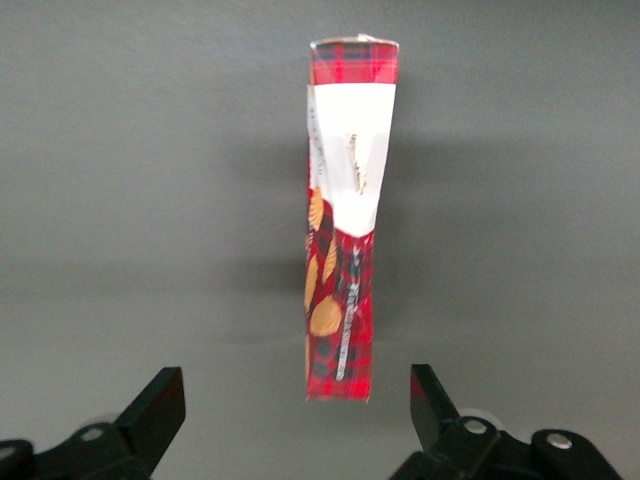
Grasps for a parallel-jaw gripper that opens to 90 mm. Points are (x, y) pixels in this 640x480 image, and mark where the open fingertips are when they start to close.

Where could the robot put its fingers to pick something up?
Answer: [[302, 233], [386, 235]]

